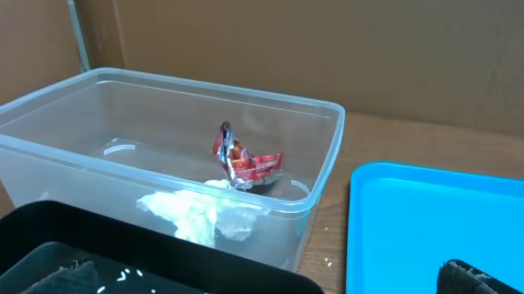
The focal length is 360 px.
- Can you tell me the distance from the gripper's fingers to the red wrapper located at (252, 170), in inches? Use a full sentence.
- The distance separating the red wrapper located at (252, 170) from the fingertips is 9.8 in.
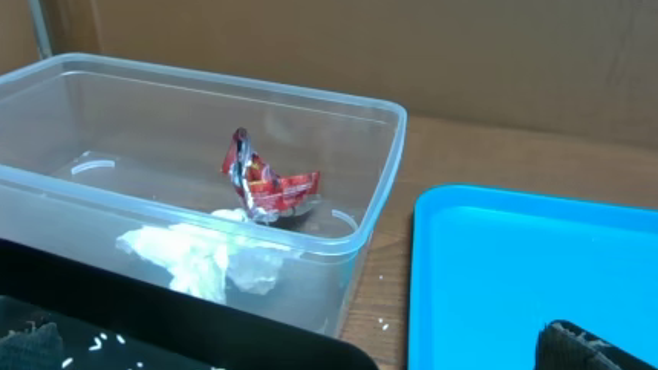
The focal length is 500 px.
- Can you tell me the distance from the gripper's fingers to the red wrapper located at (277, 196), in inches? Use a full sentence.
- The distance separating the red wrapper located at (277, 196) from the fingertips is 9.8 in.
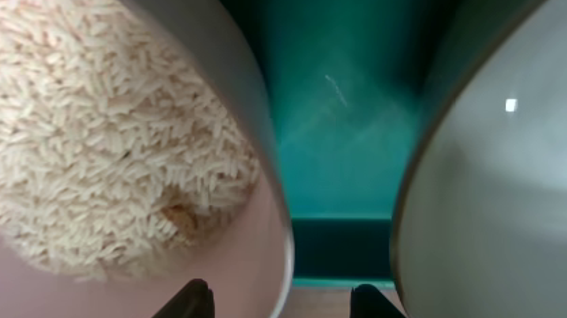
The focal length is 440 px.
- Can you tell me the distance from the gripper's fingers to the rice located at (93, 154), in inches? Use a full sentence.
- The distance separating the rice located at (93, 154) from the fingertips is 2.4 in.
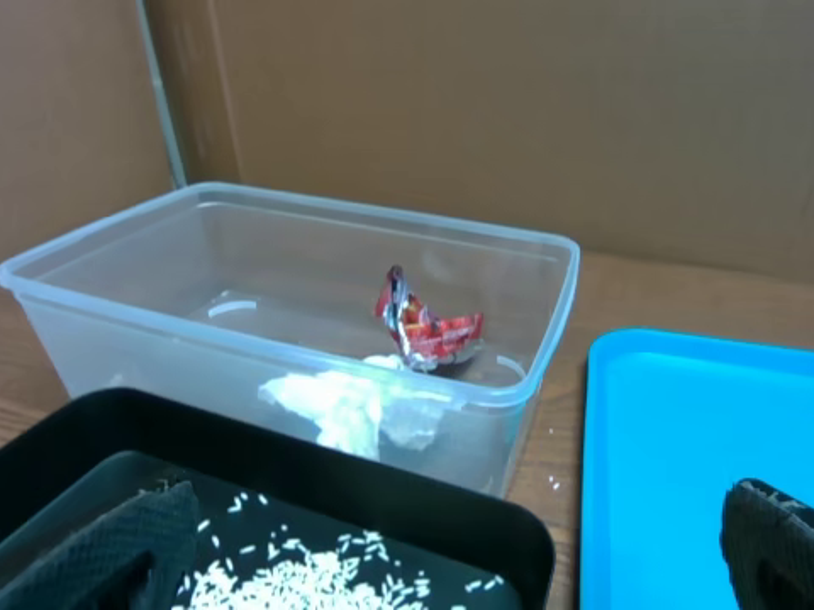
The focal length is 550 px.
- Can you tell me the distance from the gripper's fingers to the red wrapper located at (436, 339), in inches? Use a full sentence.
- The distance separating the red wrapper located at (436, 339) from the fingertips is 9.9 in.
